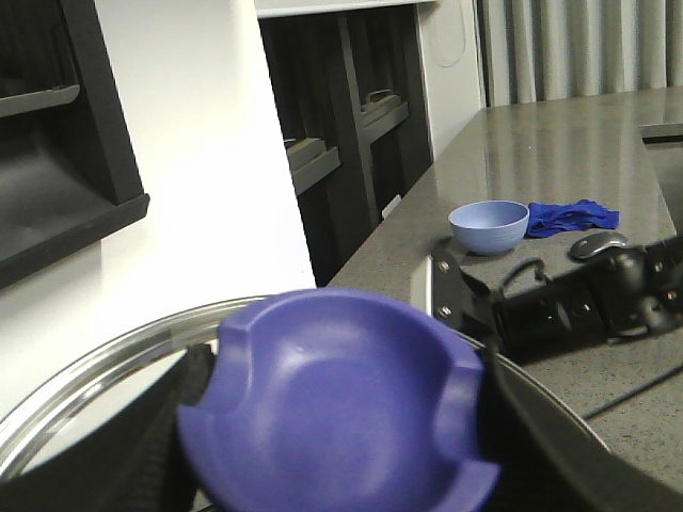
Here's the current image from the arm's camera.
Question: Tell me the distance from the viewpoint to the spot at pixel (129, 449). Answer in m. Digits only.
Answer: 0.070

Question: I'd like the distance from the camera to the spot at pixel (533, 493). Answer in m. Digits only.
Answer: 0.073

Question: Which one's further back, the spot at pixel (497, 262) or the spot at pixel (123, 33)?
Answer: spot at pixel (497, 262)

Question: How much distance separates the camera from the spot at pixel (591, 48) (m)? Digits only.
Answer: 2.092

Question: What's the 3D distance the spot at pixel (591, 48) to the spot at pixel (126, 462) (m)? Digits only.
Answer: 2.389

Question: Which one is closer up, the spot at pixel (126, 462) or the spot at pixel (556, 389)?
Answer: spot at pixel (126, 462)

